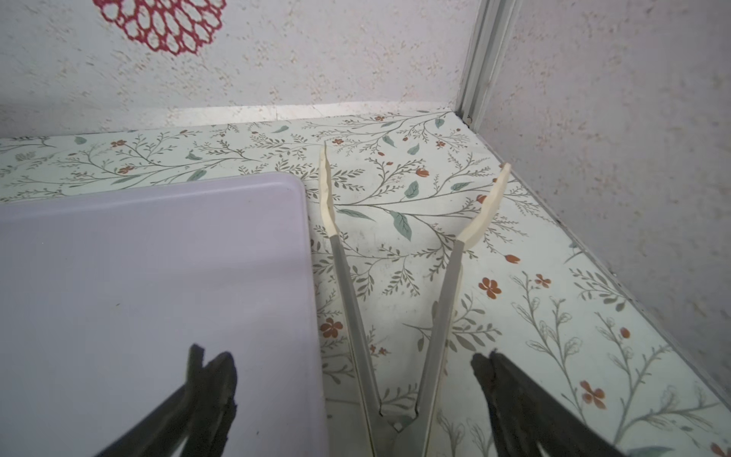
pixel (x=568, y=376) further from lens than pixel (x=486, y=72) No
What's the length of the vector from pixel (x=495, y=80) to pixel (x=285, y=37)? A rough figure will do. 13 inches
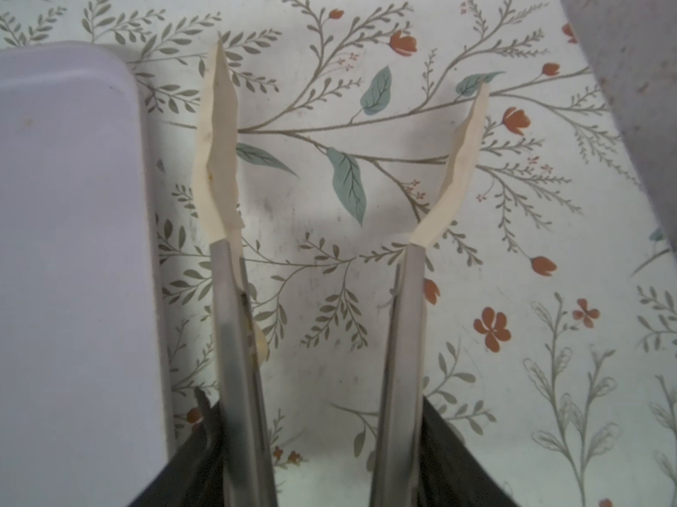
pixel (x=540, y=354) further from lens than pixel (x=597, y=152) No
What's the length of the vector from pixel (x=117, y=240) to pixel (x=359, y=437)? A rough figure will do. 5 inches
